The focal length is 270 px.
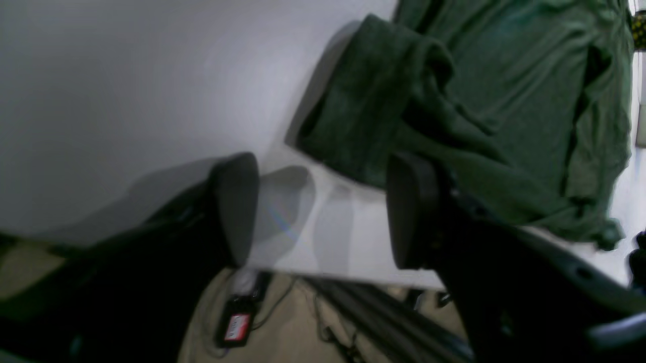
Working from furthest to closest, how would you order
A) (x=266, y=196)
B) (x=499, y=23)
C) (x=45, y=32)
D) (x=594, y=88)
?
(x=594, y=88) → (x=499, y=23) → (x=266, y=196) → (x=45, y=32)

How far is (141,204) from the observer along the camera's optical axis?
0.107 m

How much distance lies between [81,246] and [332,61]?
0.444ft

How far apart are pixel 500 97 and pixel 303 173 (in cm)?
19.8

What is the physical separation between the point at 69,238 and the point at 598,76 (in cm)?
51.4

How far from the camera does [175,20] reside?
10.4 centimetres

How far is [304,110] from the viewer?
0.139 m

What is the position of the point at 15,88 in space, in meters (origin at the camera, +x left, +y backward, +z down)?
(0.099, -0.084, -0.030)

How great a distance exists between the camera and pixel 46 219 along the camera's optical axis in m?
0.093

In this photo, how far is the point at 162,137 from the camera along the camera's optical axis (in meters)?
0.108

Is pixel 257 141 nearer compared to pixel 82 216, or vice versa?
pixel 82 216

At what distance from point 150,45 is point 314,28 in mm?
73

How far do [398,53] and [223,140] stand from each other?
0.109 meters

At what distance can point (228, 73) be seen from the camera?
117 mm

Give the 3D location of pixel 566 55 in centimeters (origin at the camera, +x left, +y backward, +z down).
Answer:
(-25.1, -28.5, -13.6)

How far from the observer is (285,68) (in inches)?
5.12

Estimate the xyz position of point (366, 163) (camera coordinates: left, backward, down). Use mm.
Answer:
(-22, -160, -12)

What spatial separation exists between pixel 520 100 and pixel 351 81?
0.196 meters

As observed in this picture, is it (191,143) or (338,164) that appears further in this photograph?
(338,164)

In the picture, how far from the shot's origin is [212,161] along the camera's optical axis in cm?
11.9

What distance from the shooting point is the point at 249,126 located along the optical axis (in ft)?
0.410

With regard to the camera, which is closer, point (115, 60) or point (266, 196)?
point (115, 60)

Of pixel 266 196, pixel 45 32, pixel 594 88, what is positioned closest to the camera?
pixel 45 32
